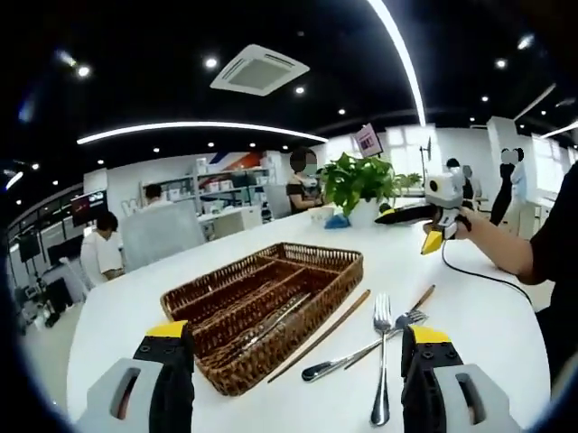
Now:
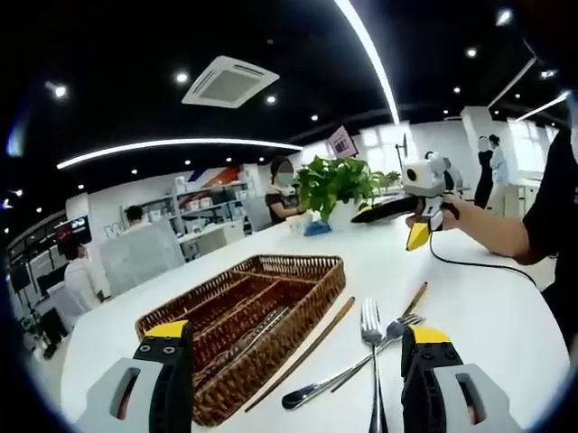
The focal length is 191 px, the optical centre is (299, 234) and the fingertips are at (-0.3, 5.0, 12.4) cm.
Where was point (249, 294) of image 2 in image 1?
[273, 278]
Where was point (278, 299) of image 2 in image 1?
[301, 284]
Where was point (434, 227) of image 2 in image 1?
[448, 236]
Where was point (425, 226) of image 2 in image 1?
[440, 235]
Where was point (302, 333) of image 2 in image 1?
[323, 316]
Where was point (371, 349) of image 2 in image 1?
[381, 336]
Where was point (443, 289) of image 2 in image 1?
[449, 293]
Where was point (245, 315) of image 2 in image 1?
[271, 296]
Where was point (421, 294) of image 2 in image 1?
[428, 295]
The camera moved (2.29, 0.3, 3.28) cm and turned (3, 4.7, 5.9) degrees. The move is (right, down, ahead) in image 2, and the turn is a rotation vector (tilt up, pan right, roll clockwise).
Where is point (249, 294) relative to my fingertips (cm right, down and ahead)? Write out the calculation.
Same point in image 1: (273, 278)
Lens distortion: too large to triangulate
Depth ≈ 36.2 cm
Right of the camera ≈ -10.0 cm
Down from the camera ≈ 12.2 cm
From the fingertips = (right, down, depth) - fingertips = (-10.0, 12.2, 36.2) - (-0.3, 5.0, 12.4) = (-9.7, 7.2, 23.8) cm
Between the fingers? no
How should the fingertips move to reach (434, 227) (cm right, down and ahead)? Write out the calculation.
Same point in image 1: (448, 236)
Lens distortion: too large to triangulate
Depth ≈ 23.4 cm
Right of the camera ≈ 20.3 cm
Down from the camera ≈ -1.0 cm
From the fingertips = (right, down, depth) - fingertips = (20.3, -1.0, 23.4) - (-0.3, 5.0, 12.4) = (20.6, -6.0, 11.0) cm
Between the fingers? no
